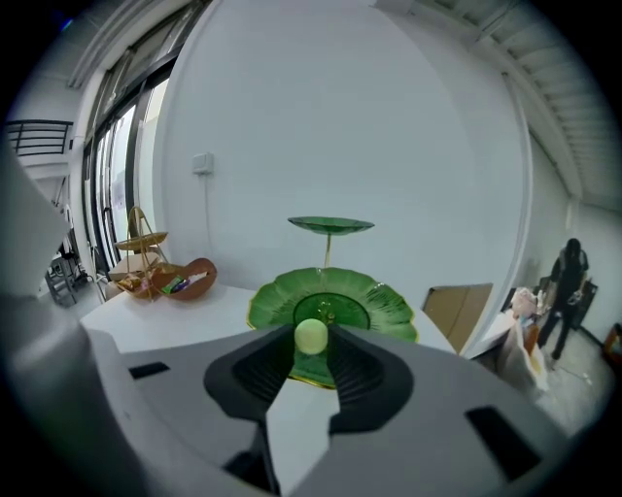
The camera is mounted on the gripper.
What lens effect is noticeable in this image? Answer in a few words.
Fisheye distortion with dark corners

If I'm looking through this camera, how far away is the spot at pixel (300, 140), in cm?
46.3 cm

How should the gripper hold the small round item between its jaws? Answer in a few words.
Gently but securely, without squeezing hard

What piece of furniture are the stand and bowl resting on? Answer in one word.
Table

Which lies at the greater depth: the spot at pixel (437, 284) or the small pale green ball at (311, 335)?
The spot at pixel (437, 284)

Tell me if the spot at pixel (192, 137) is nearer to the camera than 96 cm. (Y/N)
Y

